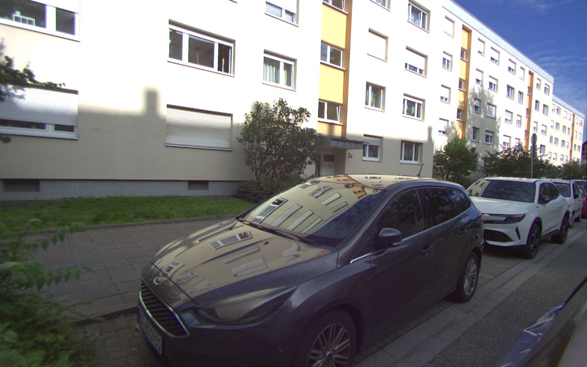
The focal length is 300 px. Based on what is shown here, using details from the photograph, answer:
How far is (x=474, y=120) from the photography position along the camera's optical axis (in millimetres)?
29495

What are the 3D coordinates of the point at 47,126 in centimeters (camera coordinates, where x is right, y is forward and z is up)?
(-693, 871, 148)

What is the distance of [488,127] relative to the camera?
3166cm

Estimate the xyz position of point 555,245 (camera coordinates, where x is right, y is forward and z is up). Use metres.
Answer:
(6.13, 7.01, -1.46)

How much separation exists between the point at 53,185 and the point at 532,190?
12.6 metres

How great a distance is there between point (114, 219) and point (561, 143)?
75.1 meters

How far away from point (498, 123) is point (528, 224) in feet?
110

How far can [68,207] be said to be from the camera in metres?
7.17

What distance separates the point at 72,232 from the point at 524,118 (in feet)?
154

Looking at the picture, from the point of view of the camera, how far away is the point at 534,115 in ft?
130

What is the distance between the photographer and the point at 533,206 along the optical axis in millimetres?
5880

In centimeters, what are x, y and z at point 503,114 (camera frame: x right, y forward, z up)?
(2357, 3352, 699)

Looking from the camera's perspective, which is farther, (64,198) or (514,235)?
(64,198)

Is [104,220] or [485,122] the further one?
[485,122]

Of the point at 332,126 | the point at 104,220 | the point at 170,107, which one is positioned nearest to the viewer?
the point at 104,220

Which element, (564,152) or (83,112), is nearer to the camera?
(83,112)

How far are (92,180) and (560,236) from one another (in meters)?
12.9

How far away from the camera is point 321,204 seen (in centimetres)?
413

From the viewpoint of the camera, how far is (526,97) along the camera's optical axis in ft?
123

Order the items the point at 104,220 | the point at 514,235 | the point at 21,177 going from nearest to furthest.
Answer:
1. the point at 514,235
2. the point at 104,220
3. the point at 21,177

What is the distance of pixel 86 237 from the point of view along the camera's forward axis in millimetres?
5334

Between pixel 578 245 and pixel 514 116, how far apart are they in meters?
36.0

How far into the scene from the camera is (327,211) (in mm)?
4116
